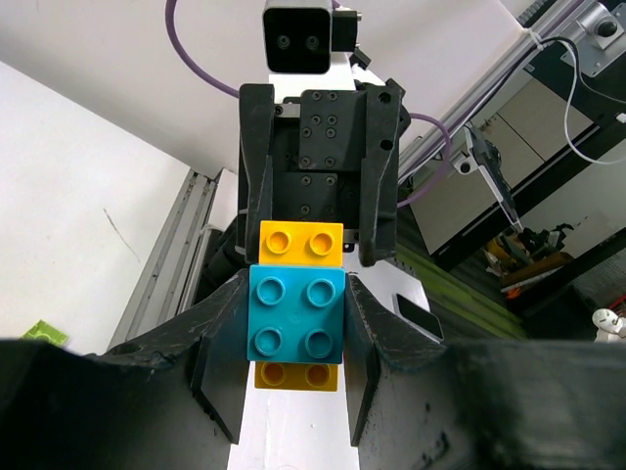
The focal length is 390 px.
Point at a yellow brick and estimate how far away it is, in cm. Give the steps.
Location: (290, 244)
Opposite edges: (260, 242), (342, 245)
Apparent size = sqrt((342 - 260)^2 + (245 - 242)^2) = 82 px
True size ≈ 3.1 cm
Distance = focal length * true size / apparent size = 390 * 3.1 / 82 = 14.7 cm
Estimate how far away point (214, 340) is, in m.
0.088
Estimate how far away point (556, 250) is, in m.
4.071
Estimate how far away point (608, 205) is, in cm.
374.0
